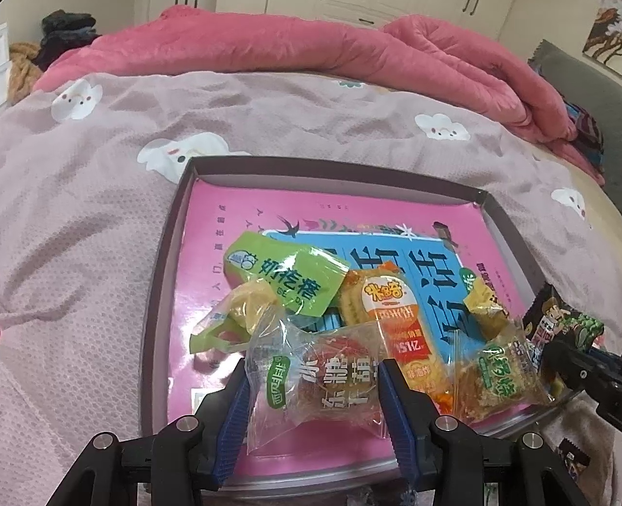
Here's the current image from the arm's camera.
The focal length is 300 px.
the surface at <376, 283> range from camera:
17.3 centimetres.
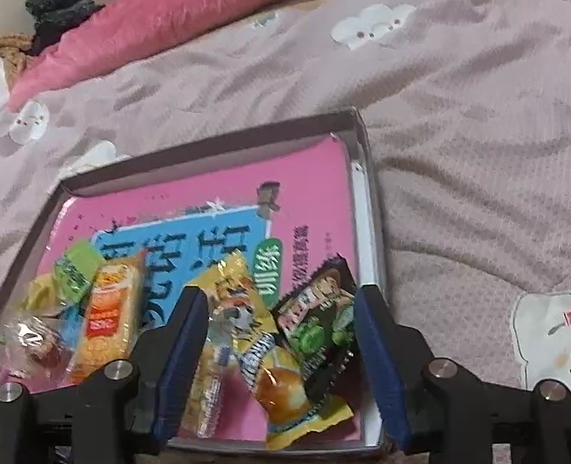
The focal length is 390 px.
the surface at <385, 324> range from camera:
10.0 centimetres.
